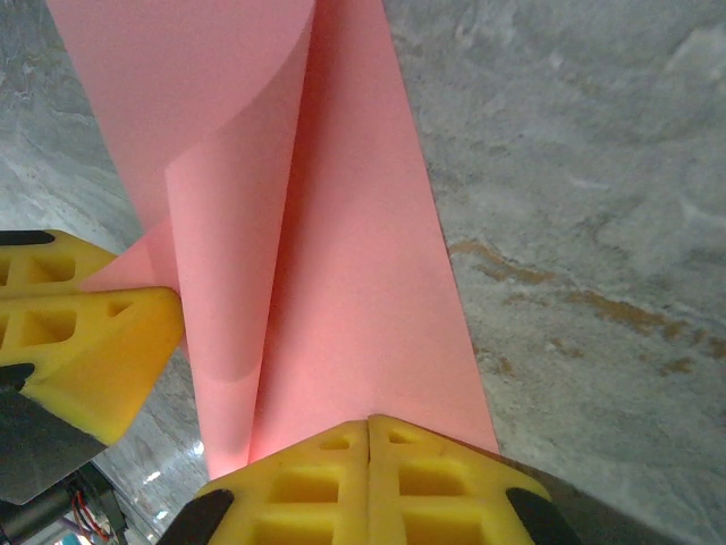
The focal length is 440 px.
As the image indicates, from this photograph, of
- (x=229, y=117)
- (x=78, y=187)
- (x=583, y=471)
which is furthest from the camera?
(x=78, y=187)

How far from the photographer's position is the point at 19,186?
21.0 centimetres

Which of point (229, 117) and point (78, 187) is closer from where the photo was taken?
point (229, 117)

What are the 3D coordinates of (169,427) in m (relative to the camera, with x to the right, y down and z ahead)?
(-0.084, 0.067, 0.190)

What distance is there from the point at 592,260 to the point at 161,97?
0.320 feet

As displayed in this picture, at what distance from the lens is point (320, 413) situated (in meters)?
0.105

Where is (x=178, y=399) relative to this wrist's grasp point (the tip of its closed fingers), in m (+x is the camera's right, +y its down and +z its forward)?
(-0.073, 0.013, 0.076)

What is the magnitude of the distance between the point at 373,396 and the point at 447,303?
3.0 cm

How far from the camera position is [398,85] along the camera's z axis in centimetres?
6.2

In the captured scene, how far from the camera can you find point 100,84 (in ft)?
0.394

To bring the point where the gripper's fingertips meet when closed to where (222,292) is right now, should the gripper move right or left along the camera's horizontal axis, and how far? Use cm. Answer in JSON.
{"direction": "left", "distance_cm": 2.8}

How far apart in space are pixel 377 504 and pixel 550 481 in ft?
0.095

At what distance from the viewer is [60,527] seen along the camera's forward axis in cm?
43.3

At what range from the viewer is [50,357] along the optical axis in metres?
0.094

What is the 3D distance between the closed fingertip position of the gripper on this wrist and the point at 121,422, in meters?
0.066

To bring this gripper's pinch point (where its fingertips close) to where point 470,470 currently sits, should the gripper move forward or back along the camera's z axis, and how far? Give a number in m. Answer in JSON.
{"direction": "back", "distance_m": 0.024}

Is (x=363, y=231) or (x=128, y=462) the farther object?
(x=128, y=462)

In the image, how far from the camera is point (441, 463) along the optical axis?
0.071 meters

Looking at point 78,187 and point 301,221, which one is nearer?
point 301,221

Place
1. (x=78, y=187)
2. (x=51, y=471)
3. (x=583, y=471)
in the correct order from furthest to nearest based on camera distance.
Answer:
(x=78, y=187)
(x=51, y=471)
(x=583, y=471)

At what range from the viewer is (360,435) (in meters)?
0.082

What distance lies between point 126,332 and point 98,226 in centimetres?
7.5

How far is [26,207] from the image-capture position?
0.214 metres

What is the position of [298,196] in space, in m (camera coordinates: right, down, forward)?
(-0.012, -0.014, 0.081)

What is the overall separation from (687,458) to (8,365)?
120mm

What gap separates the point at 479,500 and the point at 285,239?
0.057m

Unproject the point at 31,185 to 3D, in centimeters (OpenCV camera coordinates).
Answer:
(-14.9, -3.9, 19.6)
